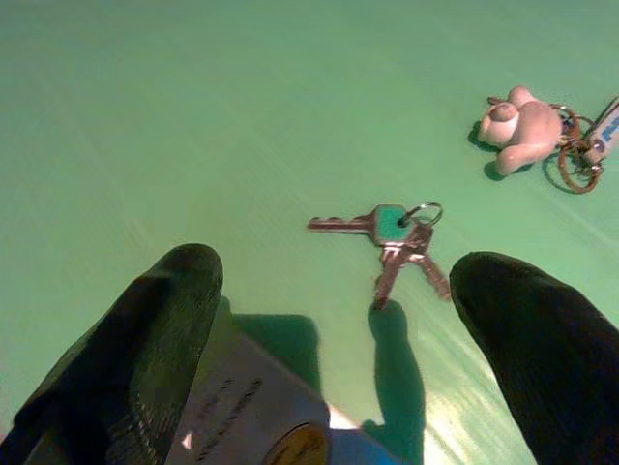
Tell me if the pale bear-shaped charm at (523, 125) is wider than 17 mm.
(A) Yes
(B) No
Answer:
A
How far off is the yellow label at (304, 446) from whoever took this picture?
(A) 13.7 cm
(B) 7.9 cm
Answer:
A
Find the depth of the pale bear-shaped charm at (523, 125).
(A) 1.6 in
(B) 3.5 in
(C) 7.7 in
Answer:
C
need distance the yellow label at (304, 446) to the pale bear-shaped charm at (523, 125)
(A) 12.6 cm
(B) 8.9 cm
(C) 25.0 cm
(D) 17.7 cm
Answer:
D
